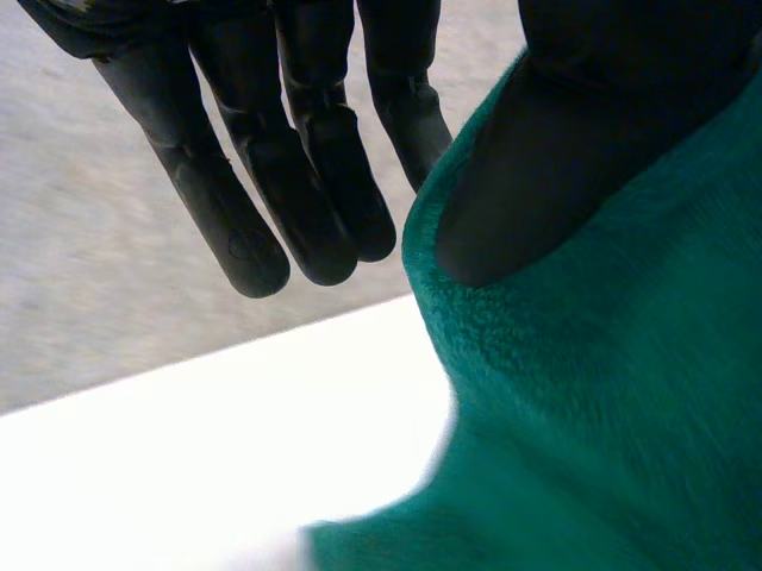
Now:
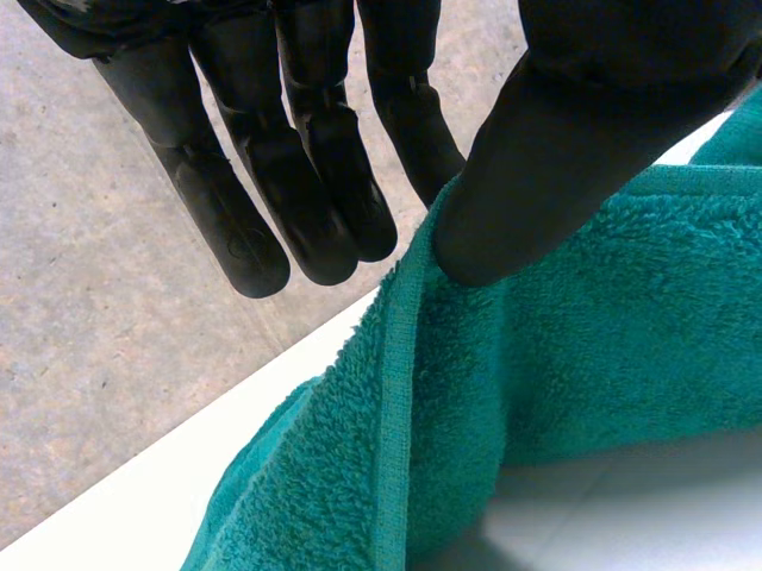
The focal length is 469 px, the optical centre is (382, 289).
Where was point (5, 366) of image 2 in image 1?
out of view
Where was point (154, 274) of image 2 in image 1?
[141, 199]
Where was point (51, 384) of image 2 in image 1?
out of view
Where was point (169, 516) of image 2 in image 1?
[46, 505]
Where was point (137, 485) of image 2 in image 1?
[21, 445]
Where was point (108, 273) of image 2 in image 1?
[88, 177]
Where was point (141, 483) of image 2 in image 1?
[27, 443]
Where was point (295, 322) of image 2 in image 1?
[281, 311]
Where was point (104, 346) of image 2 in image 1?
[48, 261]
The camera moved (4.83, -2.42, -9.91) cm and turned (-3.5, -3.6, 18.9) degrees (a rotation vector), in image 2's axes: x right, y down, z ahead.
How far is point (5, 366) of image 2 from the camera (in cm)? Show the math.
Same point in image 1: out of view, so can't triangulate
Depth by eye ≈ 54.6 cm
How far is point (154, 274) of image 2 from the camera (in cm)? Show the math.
Same point in image 1: (141, 199)
Lens distortion: small
Corrected for the turn = (141, 199) rotated by (3.5, 3.6, -18.9) degrees = (155, 250)
Parallax in y = 250 - 274 = -24 px
Pixels from centre = 250 - 289 = -39 px
Depth = (focal length * move down - pixels from centre * move ahead) / parallax = (469 * (-2.42) - (-39) * (-9.91)) / (-24) = (-1134.98 - 386.49) / (-24) = -1521.47 / (-24) = 63.4 cm
